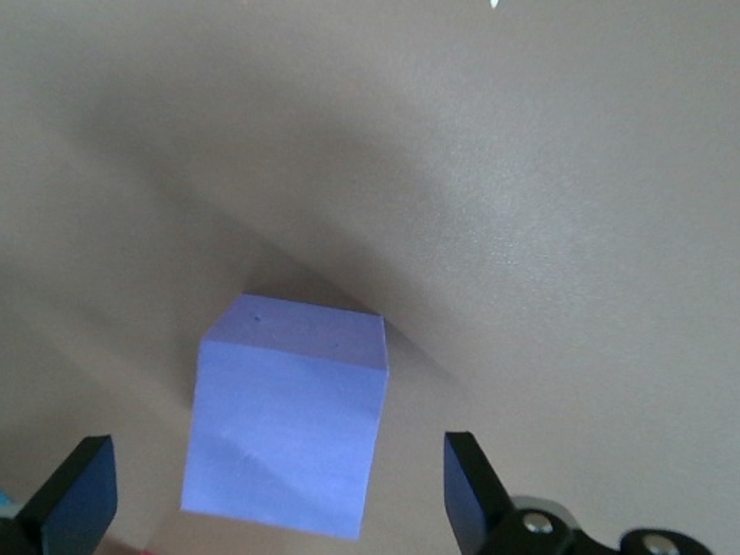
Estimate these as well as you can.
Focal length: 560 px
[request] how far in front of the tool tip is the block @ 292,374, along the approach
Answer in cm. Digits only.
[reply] 0.9
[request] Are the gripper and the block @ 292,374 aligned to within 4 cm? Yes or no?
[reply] Yes
